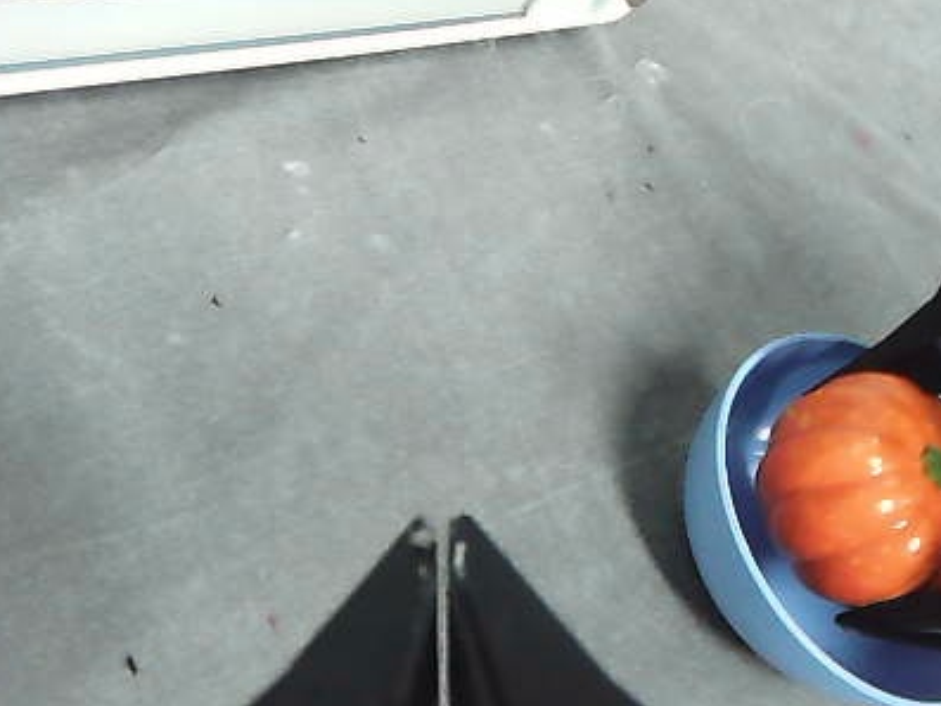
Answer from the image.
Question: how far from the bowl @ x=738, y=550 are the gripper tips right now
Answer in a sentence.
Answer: I estimate 25.5 cm.

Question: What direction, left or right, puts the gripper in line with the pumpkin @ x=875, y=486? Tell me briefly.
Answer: From what I can see, right.

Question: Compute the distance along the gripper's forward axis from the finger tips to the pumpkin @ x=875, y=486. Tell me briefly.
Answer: Still 19.9 cm.

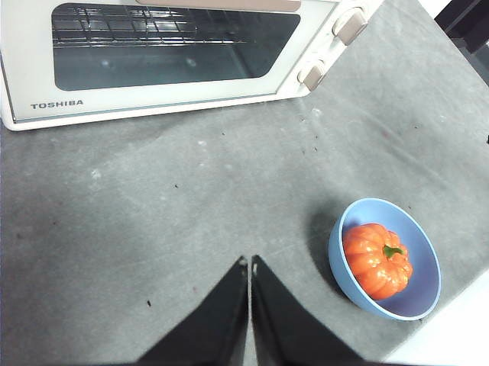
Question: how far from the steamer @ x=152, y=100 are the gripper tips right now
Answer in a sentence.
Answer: I estimate 28.4 cm.

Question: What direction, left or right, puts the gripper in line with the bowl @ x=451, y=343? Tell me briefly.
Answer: From what I can see, right.

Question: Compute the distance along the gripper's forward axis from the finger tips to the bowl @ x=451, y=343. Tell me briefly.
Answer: Still 22.8 cm.

